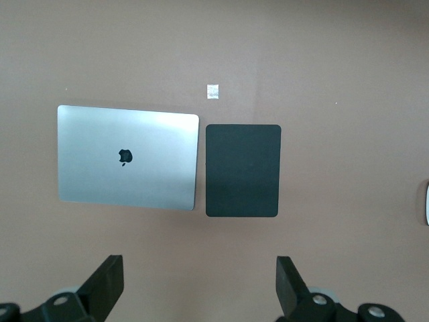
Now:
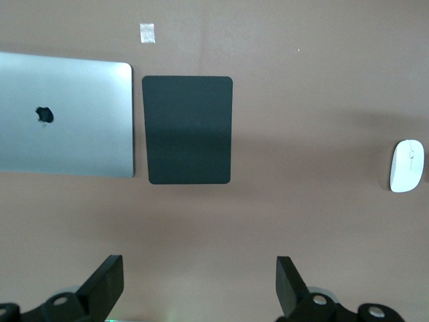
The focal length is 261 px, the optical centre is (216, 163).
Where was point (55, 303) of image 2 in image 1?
on the gripper
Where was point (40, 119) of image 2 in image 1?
[121, 159]
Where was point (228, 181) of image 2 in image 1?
[275, 215]
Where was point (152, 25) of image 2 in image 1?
[217, 85]
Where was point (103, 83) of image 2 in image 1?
[175, 130]
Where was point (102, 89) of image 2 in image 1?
[173, 135]
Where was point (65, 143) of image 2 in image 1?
[138, 180]
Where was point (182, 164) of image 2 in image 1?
[236, 198]
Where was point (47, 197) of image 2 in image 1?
[116, 226]
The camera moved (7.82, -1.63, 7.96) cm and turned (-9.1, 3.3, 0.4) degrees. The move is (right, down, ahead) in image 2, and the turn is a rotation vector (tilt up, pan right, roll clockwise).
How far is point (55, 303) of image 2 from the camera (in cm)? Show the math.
In image 1: it moves with the camera, so can't triangulate
Depth ≈ 10.3 cm
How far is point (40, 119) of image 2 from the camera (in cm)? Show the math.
In image 1: (121, 159)
Lens distortion: small
Corrected for the turn = (121, 159) rotated by (9.1, -3.3, -0.4) degrees = (102, 117)
Parallax in x = 102 - 40 = 62 px
Pixels from centre = 102 - 216 = -114 px
Depth = (focal length * move right - pixels from centre * move ahead) / parallax = (261 * 7.82 - (-114) * 7.96) / 62 = (2041.02 - (-907.44)) / 62 = 2948.46 / 62 = 47.6 cm
